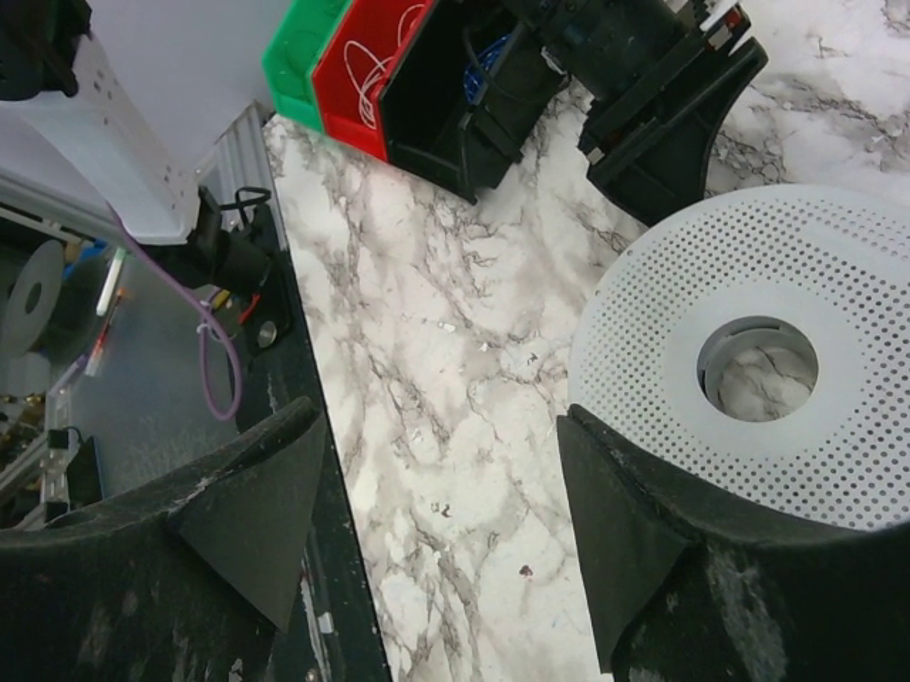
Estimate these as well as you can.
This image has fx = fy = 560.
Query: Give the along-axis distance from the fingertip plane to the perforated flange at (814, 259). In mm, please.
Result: about 128 mm
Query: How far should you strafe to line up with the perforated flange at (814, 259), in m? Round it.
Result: 0.18 m to the right
